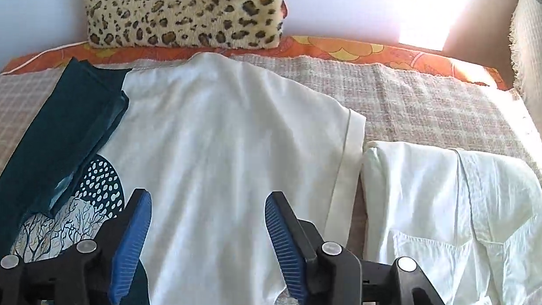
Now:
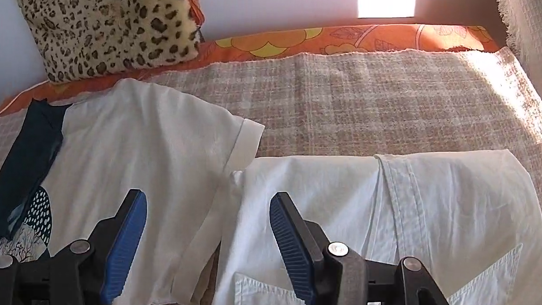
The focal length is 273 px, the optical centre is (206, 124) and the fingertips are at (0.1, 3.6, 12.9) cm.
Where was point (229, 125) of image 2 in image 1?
[339, 112]
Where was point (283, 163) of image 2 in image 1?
[401, 147]
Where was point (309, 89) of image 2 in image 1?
[388, 94]
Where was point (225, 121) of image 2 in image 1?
[335, 109]
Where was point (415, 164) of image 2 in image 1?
[476, 157]
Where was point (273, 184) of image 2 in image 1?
[400, 162]
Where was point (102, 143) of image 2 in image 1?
[189, 115]
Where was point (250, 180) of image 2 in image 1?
[387, 157]
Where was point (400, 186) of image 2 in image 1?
[470, 169]
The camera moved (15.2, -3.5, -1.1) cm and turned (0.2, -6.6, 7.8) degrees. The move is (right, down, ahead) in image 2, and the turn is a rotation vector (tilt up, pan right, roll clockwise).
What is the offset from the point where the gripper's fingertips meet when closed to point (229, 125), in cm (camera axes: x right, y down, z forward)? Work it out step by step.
Same point in image 1: (339, 112)
Lens distortion: too large to triangulate
Depth ~ 27.4 cm
Right of the camera = (x - centre x) * depth / focal length = (229 - 206) * 27.4 / 273 = 2.3 cm
Down from the camera = (y - centre y) * depth / focal length = (125 - 124) * 27.4 / 273 = 0.1 cm
Offset = (right, down, depth) - fingertips = (2.3, 0.1, 27.4) - (0.1, 3.6, 12.9) = (2.2, -3.5, 14.5) cm
Between the fingers? no
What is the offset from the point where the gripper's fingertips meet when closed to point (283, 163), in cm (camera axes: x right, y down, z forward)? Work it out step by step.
Same point in image 1: (401, 147)
Lens distortion: too large to triangulate
Depth ~ 19.9 cm
Right of the camera ~ 5.9 cm
Down from the camera ~ 3.0 cm
Offset = (right, down, depth) - fingertips = (5.9, 3.0, 19.9) - (0.1, 3.6, 12.9) = (5.8, -0.6, 7.0) cm
Between the fingers? no
